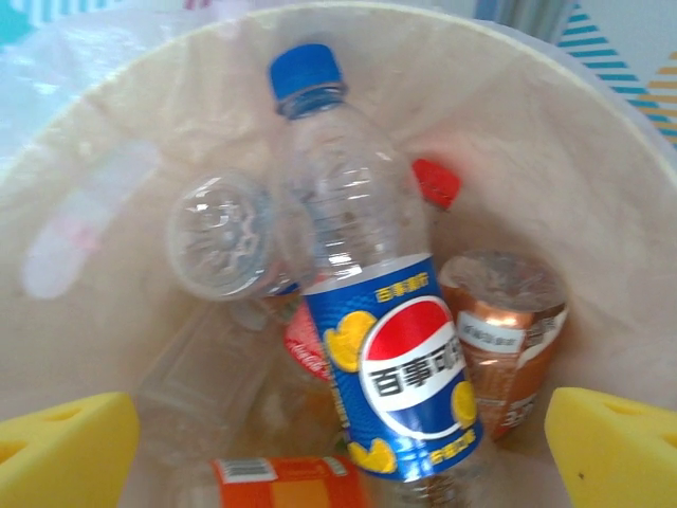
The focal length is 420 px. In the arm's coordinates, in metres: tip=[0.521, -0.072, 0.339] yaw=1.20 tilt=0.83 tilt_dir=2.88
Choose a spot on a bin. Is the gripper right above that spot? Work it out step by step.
Bin: at (591, 180)
Going straight down, the gripper lands at: (360, 413)
Error right in the image ≈ 0.087 m
Error up in the image ≈ 0.079 m
Image right, in the arm's axes = (cos(yaw), sin(yaw)) = (cos(1.20), sin(1.20)) = (0.362, 0.932)
Image up, in the arm's axes = (-sin(yaw), cos(yaw)) = (-0.932, 0.362)
Move = error right * image right + error up * image up = 0.087 * (0.362, 0.932) + 0.079 * (-0.932, 0.362) = (-0.042, 0.110) m
Target = tip + move = (0.521, -0.072) + (-0.042, 0.110) = (0.479, 0.038) m
Distance to move = sqrt((-0.042)^2 + 0.110^2) = 0.118 m
Lined up (within 0.02 m)? 0.118 >= 0.02, so no
